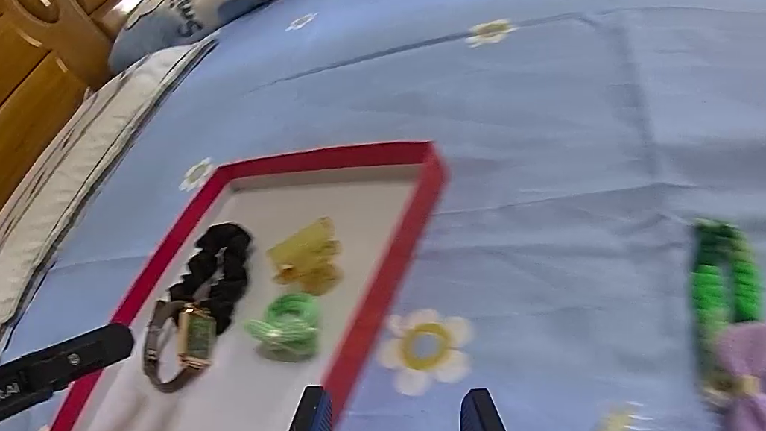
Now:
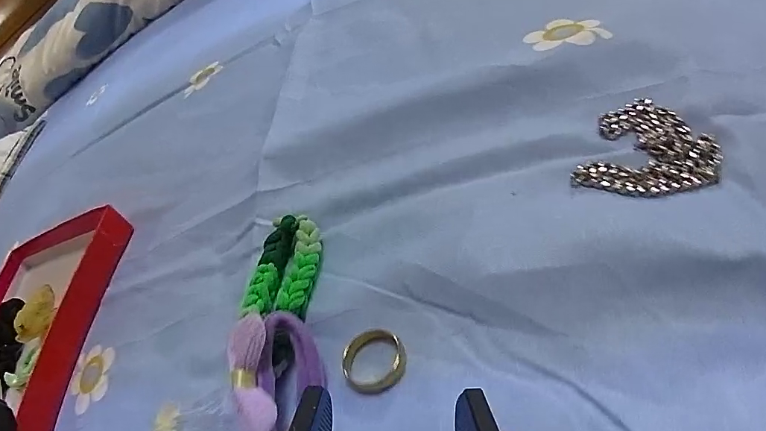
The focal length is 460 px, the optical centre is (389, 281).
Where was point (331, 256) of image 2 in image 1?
[765, 273]
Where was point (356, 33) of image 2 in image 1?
[691, 43]
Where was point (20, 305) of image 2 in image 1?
[242, 234]
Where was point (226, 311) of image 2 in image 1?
[653, 305]
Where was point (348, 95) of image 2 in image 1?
[720, 109]
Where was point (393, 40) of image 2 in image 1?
[737, 66]
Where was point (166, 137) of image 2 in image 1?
[463, 84]
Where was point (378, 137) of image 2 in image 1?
out of view
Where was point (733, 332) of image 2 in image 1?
out of view
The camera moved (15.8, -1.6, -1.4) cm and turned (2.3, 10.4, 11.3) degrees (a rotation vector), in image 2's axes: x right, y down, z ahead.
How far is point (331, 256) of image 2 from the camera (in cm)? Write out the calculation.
In image 1: (765, 273)
Lens distortion: too large to triangulate
Depth ~ 19.6 cm
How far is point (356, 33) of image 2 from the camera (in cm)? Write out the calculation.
In image 1: (691, 43)
Lens distortion: too large to triangulate
Depth ~ 30.1 cm
